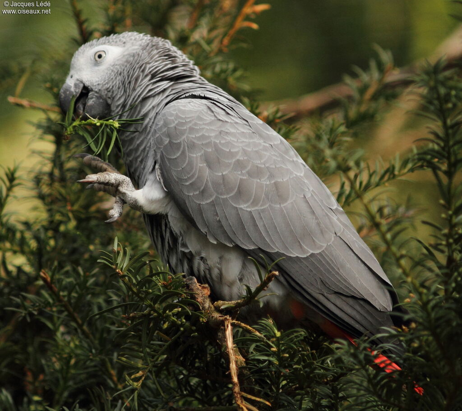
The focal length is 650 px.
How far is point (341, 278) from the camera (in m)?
0.505
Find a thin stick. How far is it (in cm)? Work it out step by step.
Location: (247, 297)
Opposite edges: (217, 309), (278, 274)
Size in the image = √((278 - 217)² + (309 - 274)²) = 70 px
Actual size ≈ 4.4 cm
Distance = focal length × actual size / size in the image = 650 × 4.4 / 70 = 40.9 cm
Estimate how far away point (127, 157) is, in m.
0.553
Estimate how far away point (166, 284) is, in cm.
41.6
